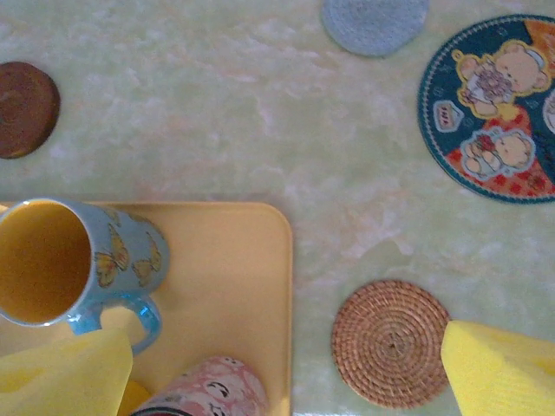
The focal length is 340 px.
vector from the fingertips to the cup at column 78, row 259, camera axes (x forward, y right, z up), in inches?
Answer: (8.7, -7.5, -0.4)
